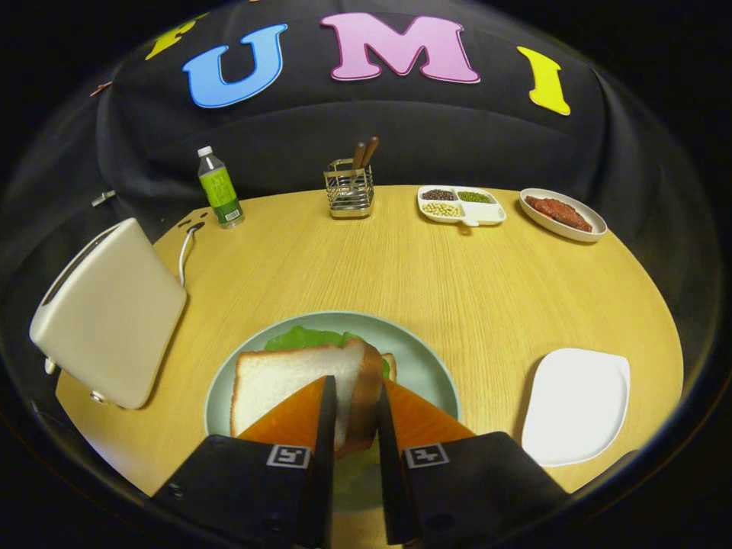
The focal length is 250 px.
* **the spot at pixel (521,336) vs the wooden table near (473,282) farther:** The wooden table near (473,282)
* **nearer the camera, the spot at pixel (176,261) or the spot at pixel (169,372):** The spot at pixel (169,372)
* **the spot at pixel (286,172)/the spot at pixel (415,319) closer to camera:** The spot at pixel (415,319)
* **measured depth of the spot at pixel (191,213):** 65.2 centimetres
* **the spot at pixel (377,107) distance from lens:** 45.6 centimetres
